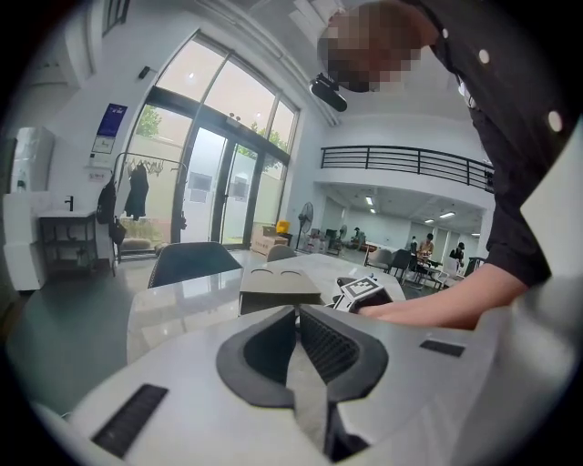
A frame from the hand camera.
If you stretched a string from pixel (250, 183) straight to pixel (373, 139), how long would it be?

Approx. 3.85 m.

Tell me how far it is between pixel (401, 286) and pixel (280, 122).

Approx. 5.08 m.

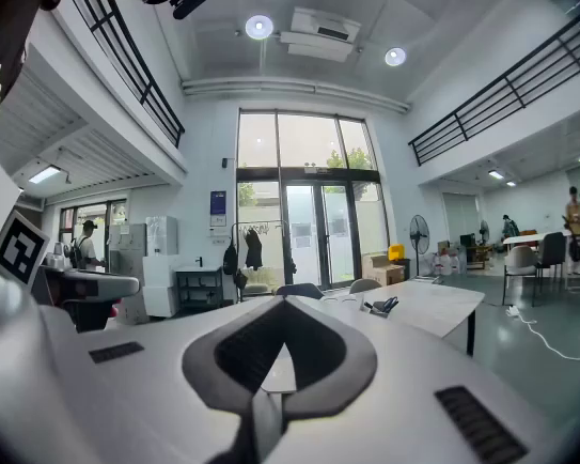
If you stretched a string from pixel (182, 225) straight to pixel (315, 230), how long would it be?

Approx. 2.66 m.

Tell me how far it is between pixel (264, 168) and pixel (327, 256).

Approx. 2.34 m.

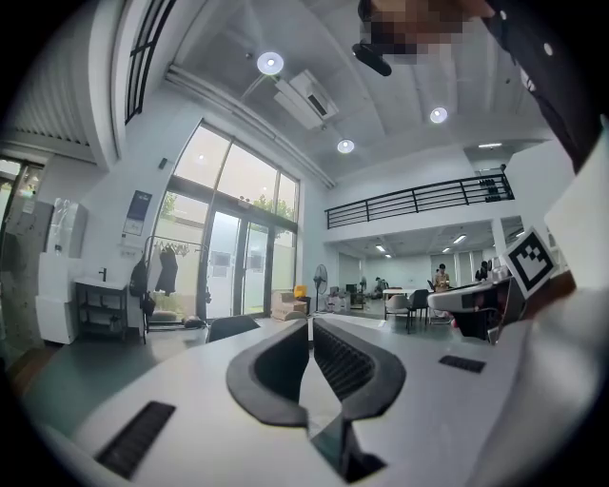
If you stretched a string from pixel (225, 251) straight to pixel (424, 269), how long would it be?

Approx. 7.68 m.

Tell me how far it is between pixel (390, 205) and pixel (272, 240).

Approx. 3.60 m.

